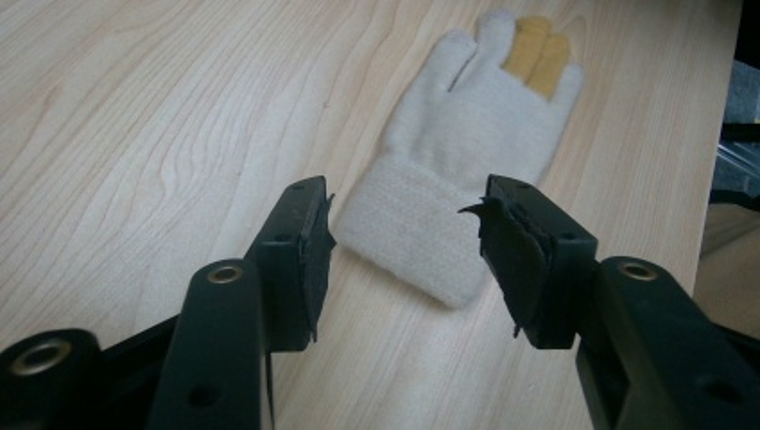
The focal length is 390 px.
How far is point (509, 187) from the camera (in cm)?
10.2
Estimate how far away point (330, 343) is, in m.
0.179
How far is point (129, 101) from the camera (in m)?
0.202
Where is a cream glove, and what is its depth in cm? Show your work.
Pixel: (475, 128)
Edge pixels: (392, 115), (512, 176)
Size in pixels = √((512 − 392)² + (176 − 115)²) = 135 px
Real size ≈ 7.2 cm
Distance = focal length × real size ÷ size in pixels = 390 × 7.2 ÷ 135 = 20.8 cm
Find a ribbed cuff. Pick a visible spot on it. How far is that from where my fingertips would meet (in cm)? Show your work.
Where the fingertips would meet: at (397, 198), depth ≈ 10.8 cm
Ribbed cuff: at (402, 226), depth ≈ 18.5 cm
Ahead = object depth − fingertip depth = 18.5 − 10.8 = 7.7 cm
Right of the fingertips ≈ 0.6 cm
Down from the fingertips ≈ 1.0 cm
Distance = √(ahead² + right² + down²) = √(7.7² + 0.6² + 1.0²) = 7.8 cm
